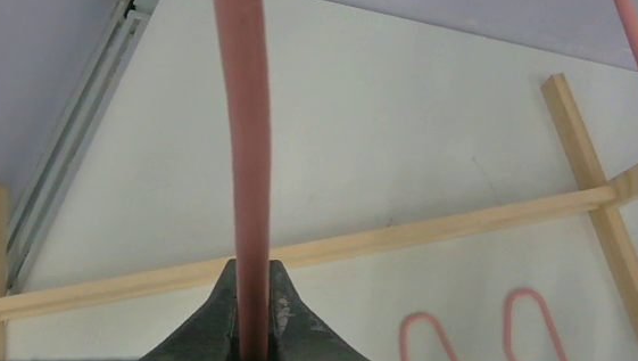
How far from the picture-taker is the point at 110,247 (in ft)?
1.548

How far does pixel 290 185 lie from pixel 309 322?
40.7 cm

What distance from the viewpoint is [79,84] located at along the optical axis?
557 millimetres

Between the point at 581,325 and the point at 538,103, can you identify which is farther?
the point at 538,103

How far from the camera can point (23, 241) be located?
0.476 meters

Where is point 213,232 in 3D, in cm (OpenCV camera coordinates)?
(-10.6, 5.2, 48.0)

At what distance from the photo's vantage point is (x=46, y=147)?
0.533 meters

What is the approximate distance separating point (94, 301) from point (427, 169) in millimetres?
350

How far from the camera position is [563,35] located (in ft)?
1.765

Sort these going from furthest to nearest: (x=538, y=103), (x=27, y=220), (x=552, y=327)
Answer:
1. (x=538, y=103)
2. (x=27, y=220)
3. (x=552, y=327)

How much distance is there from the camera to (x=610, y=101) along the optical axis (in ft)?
1.780

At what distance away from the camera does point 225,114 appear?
52.7cm

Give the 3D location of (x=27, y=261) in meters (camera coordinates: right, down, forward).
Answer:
(-0.296, 0.082, 0.465)

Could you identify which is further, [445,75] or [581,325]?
[445,75]

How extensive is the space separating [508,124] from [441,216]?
0.125 meters

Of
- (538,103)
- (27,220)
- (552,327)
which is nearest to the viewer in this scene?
(552,327)

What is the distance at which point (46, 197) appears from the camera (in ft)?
1.648

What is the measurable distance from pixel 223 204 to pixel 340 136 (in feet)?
0.461

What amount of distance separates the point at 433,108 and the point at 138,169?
31.7 centimetres

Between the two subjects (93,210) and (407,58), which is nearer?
(93,210)

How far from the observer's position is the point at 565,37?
539 millimetres

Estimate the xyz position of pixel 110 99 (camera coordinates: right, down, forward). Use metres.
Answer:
(-0.236, -0.092, 0.538)

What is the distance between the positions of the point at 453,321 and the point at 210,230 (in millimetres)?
244
